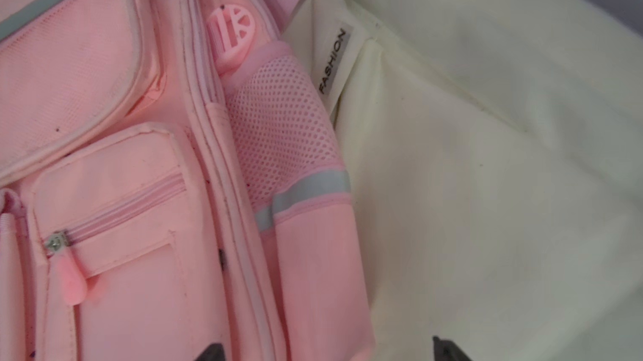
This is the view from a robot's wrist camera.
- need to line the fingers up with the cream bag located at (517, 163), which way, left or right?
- Pretty sure it's right.
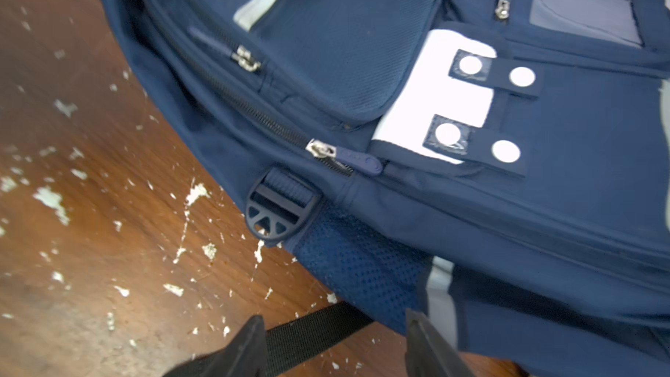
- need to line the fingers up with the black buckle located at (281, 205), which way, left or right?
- Pretty sure it's left.
